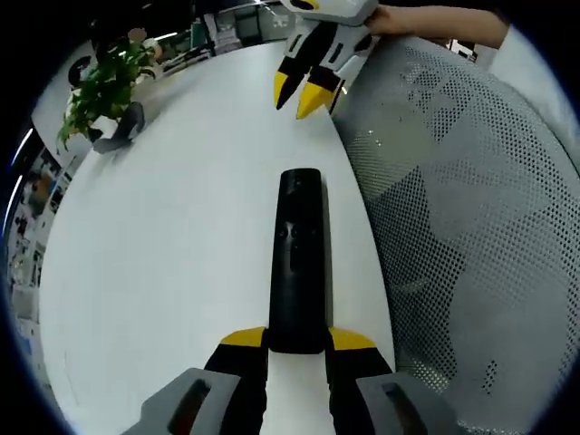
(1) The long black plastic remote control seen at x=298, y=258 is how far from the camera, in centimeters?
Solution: Looks like 12.7 centimeters.
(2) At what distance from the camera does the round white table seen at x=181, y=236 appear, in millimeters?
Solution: It's roughly 167 millimeters from the lens.
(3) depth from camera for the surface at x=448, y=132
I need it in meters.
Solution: Close to 0.102 meters.
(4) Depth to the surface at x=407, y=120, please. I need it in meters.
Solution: Approximately 0.139 meters.
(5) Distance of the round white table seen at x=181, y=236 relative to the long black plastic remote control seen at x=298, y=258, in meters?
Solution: I'd say 0.125 meters.
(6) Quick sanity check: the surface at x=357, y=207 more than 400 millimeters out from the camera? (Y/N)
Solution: N
